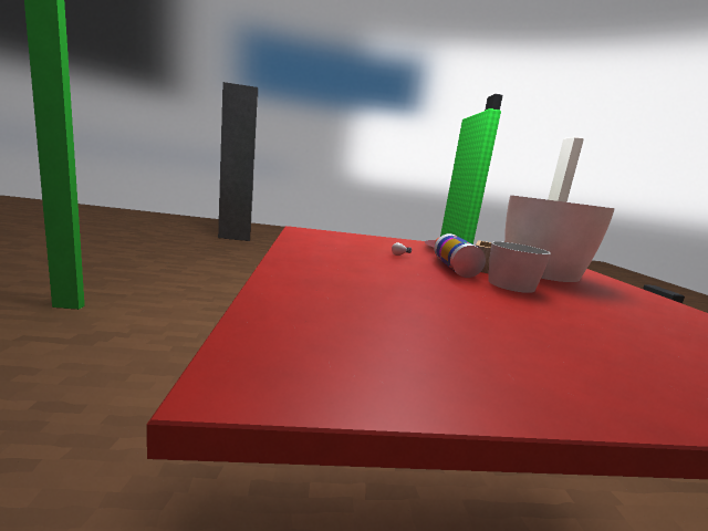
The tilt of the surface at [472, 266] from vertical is 0°.
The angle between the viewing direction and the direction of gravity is 76°.
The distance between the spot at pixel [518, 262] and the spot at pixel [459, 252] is 0.10 m.
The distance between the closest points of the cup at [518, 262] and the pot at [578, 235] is 0.07 m.
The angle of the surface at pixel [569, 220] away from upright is 4°.
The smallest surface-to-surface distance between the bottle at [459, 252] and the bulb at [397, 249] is 0.05 m.
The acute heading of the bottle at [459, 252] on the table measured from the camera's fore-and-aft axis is 5°.
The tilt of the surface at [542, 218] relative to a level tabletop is 85°.
